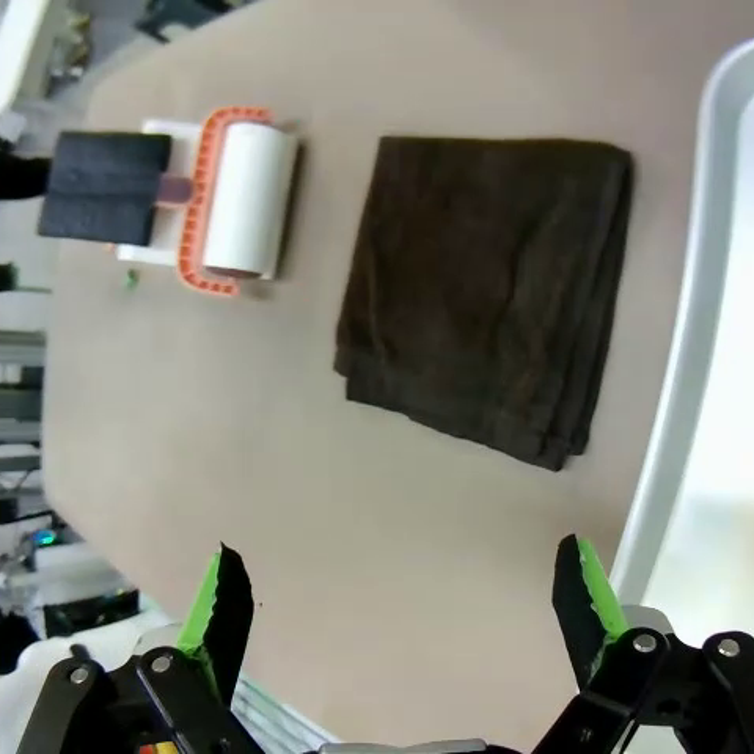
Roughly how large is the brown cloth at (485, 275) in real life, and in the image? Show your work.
Real span ≈ 16.8 cm
Edge pixels: (452, 434), (515, 139)
Apparent span = √((515 - 452)² + (434 - 139)²) = 302 px
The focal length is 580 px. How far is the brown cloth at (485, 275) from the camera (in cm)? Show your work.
Distance = focal length × real span / apparent span = 580 × 16.8 / 302 = 32.3 cm
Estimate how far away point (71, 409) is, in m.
0.647
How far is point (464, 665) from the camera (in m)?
0.311
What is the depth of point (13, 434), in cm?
177.9
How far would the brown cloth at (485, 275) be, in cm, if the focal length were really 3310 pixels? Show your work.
Distance = focal length × real span / apparent span = 3310 × 16.8 / 302 = 184.1 cm
